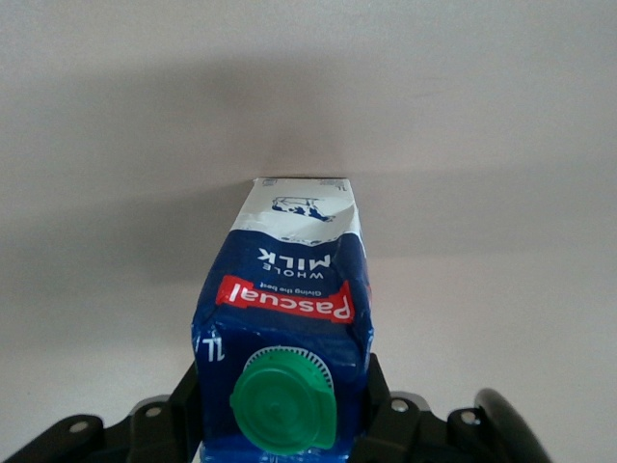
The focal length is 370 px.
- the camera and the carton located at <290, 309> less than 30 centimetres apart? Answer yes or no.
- Yes.
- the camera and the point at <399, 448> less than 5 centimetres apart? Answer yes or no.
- No.
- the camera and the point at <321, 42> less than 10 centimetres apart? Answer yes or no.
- No.
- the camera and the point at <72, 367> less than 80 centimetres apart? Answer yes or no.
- Yes.
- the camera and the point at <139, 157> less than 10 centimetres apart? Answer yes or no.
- No.
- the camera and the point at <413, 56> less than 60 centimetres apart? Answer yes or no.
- Yes.
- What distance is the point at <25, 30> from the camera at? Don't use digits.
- Twenty-four centimetres.
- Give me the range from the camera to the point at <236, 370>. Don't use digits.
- Thirteen centimetres.
